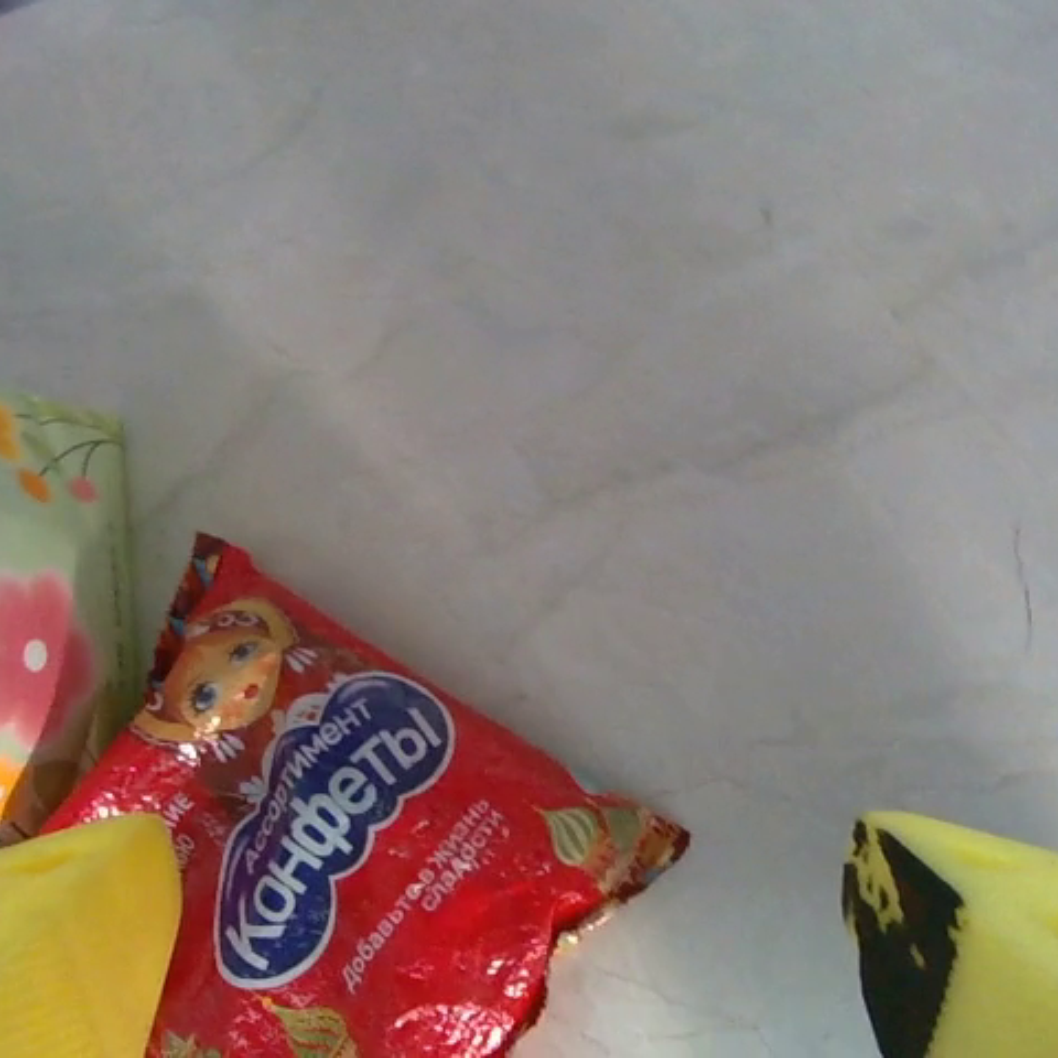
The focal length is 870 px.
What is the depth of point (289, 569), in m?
0.40
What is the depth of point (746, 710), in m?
0.32
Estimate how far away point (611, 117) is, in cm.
37.7
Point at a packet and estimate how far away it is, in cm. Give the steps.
Location: (389, 860)
Edge pixels: (111, 750), (534, 1017)
Size in pixels = √((534 − 111)² + (1017 − 750)²) = 500 px
True size ≈ 17.9 cm
Distance from the camera = focal length × true size / size in pixels = 870 × 17.9 / 500 = 31.1 cm
